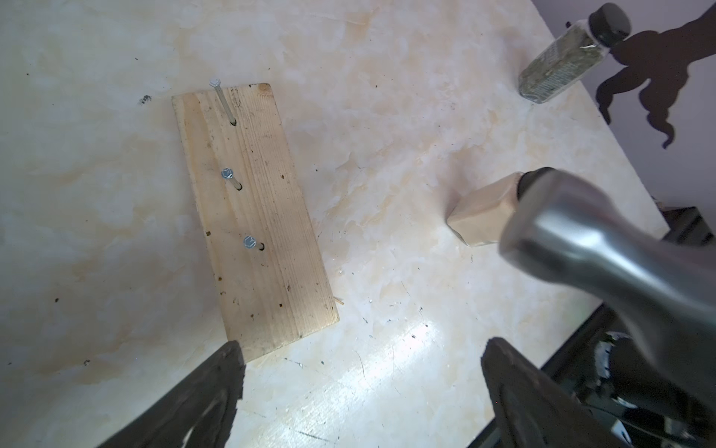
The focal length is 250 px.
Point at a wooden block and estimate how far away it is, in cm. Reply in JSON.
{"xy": [274, 294], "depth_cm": 18.8}
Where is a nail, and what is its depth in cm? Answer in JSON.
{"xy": [232, 120], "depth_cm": 20.7}
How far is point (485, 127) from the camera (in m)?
0.332
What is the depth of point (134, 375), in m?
0.187
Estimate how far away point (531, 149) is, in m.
0.344
